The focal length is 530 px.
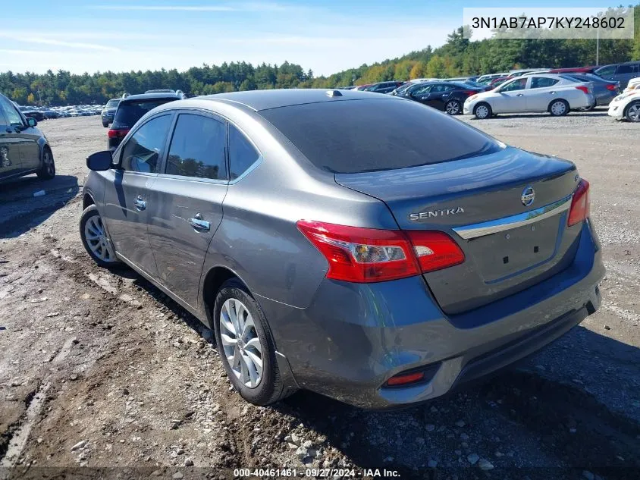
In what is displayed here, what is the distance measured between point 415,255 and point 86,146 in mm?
21459

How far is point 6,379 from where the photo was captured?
11.6ft

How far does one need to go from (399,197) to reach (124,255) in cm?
310

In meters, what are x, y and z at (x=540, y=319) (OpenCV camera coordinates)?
(1.07, 0.39, 2.59)

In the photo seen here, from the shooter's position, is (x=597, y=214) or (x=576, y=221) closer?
(x=576, y=221)

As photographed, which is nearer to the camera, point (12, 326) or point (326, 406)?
point (326, 406)

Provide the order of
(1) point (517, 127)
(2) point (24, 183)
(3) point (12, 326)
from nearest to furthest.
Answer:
(3) point (12, 326) < (2) point (24, 183) < (1) point (517, 127)

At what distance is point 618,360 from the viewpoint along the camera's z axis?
10.8 ft

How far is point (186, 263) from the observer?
3.38 m

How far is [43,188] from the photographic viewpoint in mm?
11067

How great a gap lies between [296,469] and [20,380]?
2094 millimetres

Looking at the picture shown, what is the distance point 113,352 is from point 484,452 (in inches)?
102

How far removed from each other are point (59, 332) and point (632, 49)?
75734 millimetres

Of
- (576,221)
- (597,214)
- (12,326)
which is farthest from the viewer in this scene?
(597,214)

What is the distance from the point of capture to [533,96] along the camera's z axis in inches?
769

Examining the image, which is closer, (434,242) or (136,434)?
(434,242)

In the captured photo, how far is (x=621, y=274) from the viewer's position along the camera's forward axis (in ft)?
14.9

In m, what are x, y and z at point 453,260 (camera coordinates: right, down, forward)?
(0.58, 0.09, 2.30)

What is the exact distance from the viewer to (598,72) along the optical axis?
25.7m

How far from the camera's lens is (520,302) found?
8.28 ft

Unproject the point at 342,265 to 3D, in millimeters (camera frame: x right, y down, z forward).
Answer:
(95, 110, 2262)

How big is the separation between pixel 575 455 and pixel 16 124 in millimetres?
11344

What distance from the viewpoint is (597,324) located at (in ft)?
12.3
